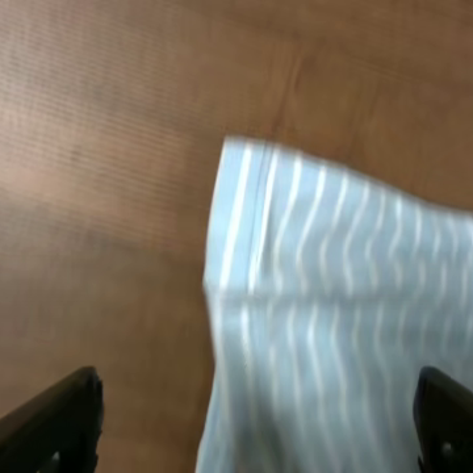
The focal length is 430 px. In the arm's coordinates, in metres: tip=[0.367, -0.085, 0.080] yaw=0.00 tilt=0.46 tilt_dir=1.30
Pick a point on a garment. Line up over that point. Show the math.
Garment: pixel (371, 284)
Spot straight below the gripper: (232, 312)
Offset right in the image ≈ 0.063 m
Offset up in the image ≈ 0.012 m
Image right, in the arm's axes = (cos(yaw), sin(yaw)) = (cos(0.00), sin(0.00)) = (1.000, 0.000)
Image up, in the arm's axes = (-sin(yaw), cos(yaw)) = (0.000, 1.000)
Move = offset right × image right + offset up × image up = 0.063 × (1.000, 0.000) + 0.012 × (0.000, 1.000) = (0.063, 0.012) m
Goal = tip + move = (0.367, -0.085) + (0.063, 0.012) = (0.430, -0.073) m
Distance to move = √(0.063² + 0.012²) = 0.064 m
Lined up to begin with (within 0.02 m)? 0.064 ≥ 0.02, so no
